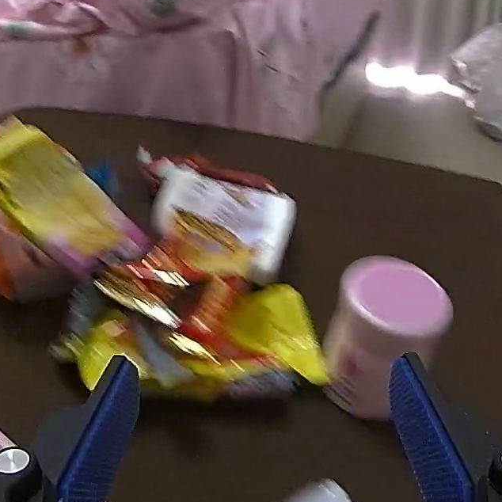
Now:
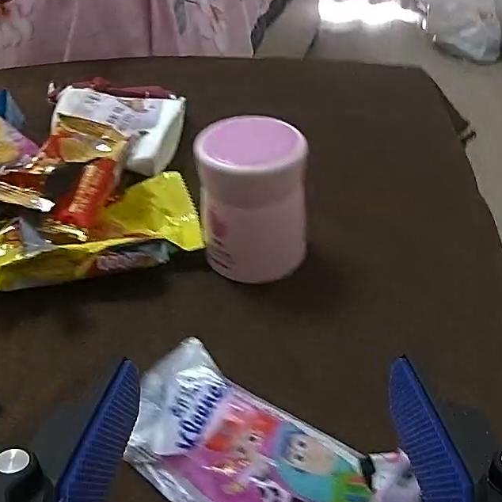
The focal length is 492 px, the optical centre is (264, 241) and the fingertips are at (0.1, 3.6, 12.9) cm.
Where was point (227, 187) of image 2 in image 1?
[374, 339]
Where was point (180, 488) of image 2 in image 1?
out of view
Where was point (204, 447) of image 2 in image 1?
out of view
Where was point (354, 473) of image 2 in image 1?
out of view
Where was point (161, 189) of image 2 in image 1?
[277, 305]
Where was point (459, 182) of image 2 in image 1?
out of view
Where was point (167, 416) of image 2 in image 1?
out of view
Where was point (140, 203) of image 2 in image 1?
[255, 318]
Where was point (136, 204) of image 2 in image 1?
[252, 318]
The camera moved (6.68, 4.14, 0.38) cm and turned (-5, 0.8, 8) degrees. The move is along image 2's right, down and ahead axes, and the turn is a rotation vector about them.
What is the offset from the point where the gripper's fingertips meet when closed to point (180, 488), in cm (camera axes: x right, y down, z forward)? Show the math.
Same point in image 1: out of view, so can't triangulate
Depth ≈ 15.4 cm
Right of the camera ≈ -2.9 cm
Down from the camera ≈ 8.6 cm
From the fingertips = (right, down, depth) - fingertips = (-2.9, 8.6, 15.4) - (0.1, 3.6, 12.9) = (-3.0, 5.0, 2.5) cm
If I closed now, would that point be between the fingertips? no
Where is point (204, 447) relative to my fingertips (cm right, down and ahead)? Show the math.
Same point in image 1: out of view, so can't triangulate
Depth ≈ 15.9 cm
Right of the camera ≈ -2.1 cm
Down from the camera ≈ 7.1 cm
From the fingertips = (right, down, depth) - fingertips = (-2.1, 7.1, 15.9) - (0.1, 3.6, 12.9) = (-2.2, 3.5, 3.0) cm
If I closed now, would that point be between the fingertips? no
